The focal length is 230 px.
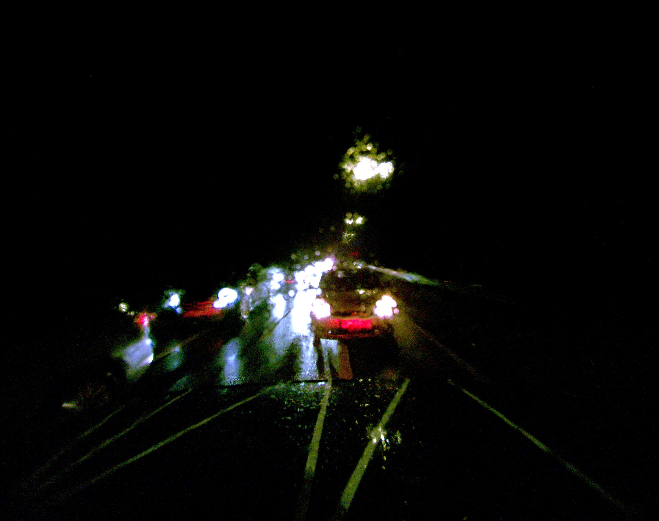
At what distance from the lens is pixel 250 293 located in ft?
22.4

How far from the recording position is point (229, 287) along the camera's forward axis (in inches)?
265

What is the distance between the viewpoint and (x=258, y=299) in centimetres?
749

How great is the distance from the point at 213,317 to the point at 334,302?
124 inches

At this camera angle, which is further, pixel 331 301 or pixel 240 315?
pixel 240 315

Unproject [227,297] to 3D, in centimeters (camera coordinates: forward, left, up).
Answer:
(592, 263, -88)

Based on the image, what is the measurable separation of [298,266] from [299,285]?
3.72ft

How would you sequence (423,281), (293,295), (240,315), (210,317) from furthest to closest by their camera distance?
(293,295) → (423,281) → (240,315) → (210,317)

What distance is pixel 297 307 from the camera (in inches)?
339

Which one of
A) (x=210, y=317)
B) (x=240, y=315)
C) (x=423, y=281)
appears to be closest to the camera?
(x=210, y=317)

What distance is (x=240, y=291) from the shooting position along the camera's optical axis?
6.47 metres

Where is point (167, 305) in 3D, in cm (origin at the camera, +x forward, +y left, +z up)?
(555, 391, -102)

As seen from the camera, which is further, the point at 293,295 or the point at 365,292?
the point at 293,295

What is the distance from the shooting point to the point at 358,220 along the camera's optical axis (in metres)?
51.8

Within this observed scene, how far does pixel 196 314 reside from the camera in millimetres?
5577

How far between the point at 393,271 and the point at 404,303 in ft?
24.0

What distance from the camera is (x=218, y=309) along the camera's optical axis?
5.72 m

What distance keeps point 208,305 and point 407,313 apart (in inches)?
215

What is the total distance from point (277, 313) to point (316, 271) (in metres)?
17.5

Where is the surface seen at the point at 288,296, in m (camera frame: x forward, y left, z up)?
(13.64, 2.47, -1.98)

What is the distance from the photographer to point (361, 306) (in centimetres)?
418

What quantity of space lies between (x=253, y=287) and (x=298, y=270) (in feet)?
22.1

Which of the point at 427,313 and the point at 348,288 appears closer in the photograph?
the point at 348,288
